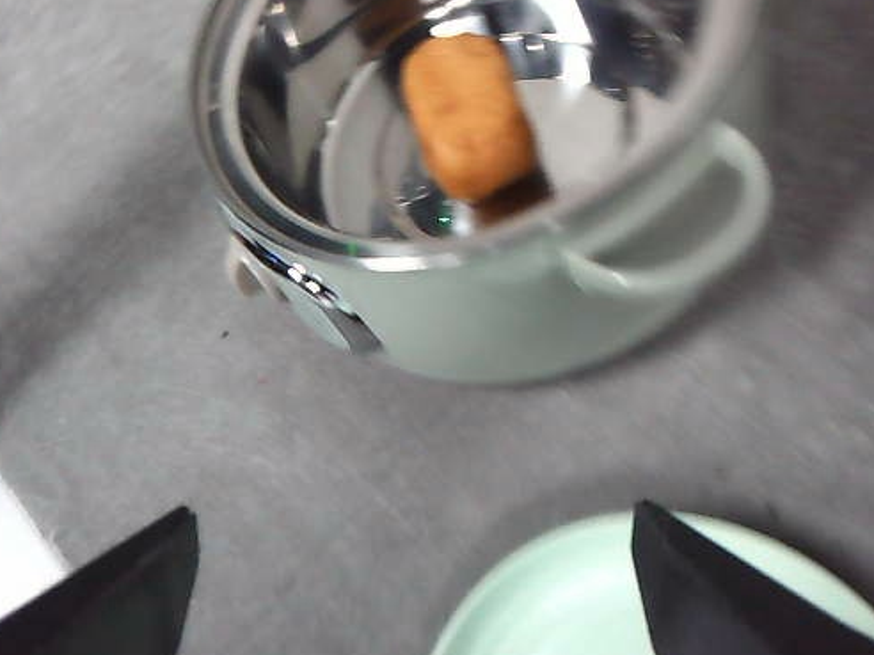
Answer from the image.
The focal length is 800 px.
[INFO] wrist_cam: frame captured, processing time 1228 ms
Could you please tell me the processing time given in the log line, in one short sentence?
The processing time was 1228 ms.
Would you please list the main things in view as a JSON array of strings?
["pale green pot with a shiny metal interior", "orange-brown rounded oblong item", "pale green round dish", "dark gripper fingers"]
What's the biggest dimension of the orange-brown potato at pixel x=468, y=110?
Around 79 mm long.
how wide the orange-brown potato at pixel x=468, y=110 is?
47 mm wide.
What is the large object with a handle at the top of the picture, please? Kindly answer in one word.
Pot
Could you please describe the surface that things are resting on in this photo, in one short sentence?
Things are resting on a plain, mottled grey surface.
